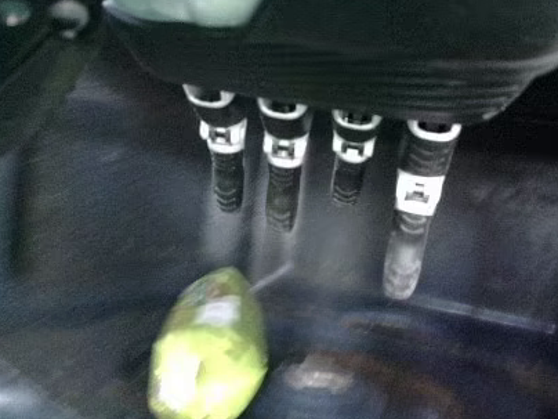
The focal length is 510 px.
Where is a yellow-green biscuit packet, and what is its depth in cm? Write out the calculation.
Location: (209, 349)
Edges: (163, 329), (261, 378)
Size in the image = sqrt((261 - 163)**2 + (378 - 329)**2) = 110 px
Actual size ~ 5.6 cm
Distance = focal length * actual size / size in the image = 510 * 5.6 / 110 = 26.0 cm
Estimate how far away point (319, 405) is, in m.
0.266
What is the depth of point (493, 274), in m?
0.420
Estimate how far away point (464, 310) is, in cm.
43.1
